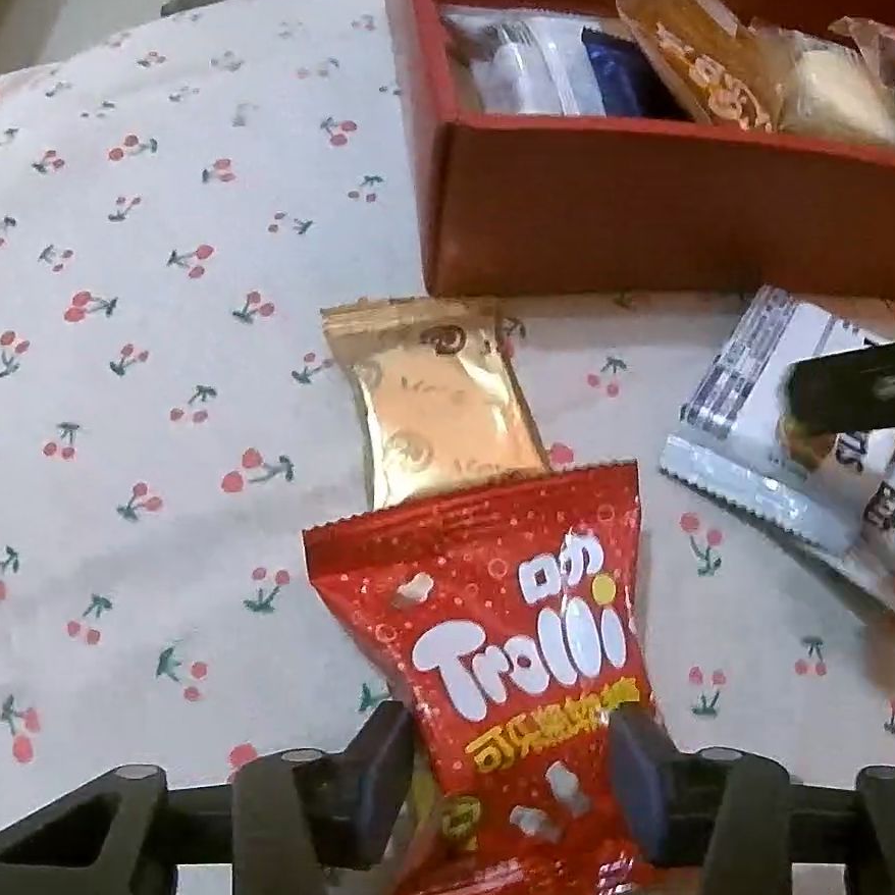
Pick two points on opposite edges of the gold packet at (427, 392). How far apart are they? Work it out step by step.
Real size ~ 4.2 cm
Edges: (360, 412), (509, 369)
Apparent size = sqrt((509 - 360)**2 + (412 - 369)**2) = 155 px
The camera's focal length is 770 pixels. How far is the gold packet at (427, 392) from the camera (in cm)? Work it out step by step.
Depth = focal length * real size / apparent size = 770 * 4.2 / 155 = 20.9 cm
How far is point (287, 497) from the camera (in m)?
0.189
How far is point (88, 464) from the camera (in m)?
0.184
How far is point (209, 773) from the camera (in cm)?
16.3
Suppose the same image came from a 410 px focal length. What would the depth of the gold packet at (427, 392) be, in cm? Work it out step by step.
Depth = focal length * real size / apparent size = 410 * 4.2 / 155 = 11.1 cm
